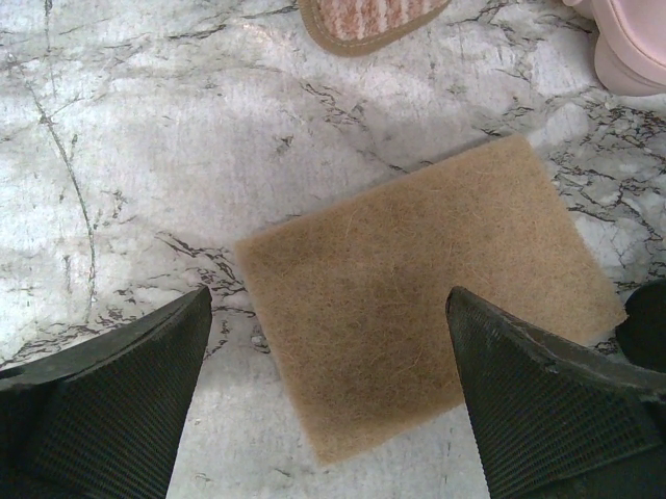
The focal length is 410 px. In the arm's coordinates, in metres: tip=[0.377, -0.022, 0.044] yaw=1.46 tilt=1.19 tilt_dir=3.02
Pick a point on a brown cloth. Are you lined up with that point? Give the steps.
Brown cloth: pixel (350, 281)
Spot straight below the gripper: (319, 312)
Gap right in the picture ~ 0.013 m
Gap up in the picture ~ 0.015 m
Picture right, in the arm's axes = (cos(yaw), sin(yaw)) = (cos(1.46), sin(1.46)) = (0.111, 0.994)
Picture up, in the arm's axes = (-sin(yaw), cos(yaw)) = (-0.994, 0.111)
Move = gap right * picture right + gap up * picture up = 0.013 * (0.111, 0.994) + 0.015 * (-0.994, 0.111) = (-0.013, 0.015) m
New position = tip + move = (0.377, -0.022) + (-0.013, 0.015) = (0.364, -0.007) m
Distance to move = sqrt((-0.013)**2 + 0.015**2) = 0.01985 m
Lined up (within 0.02 m)? 0.01985 < 0.02, so yes
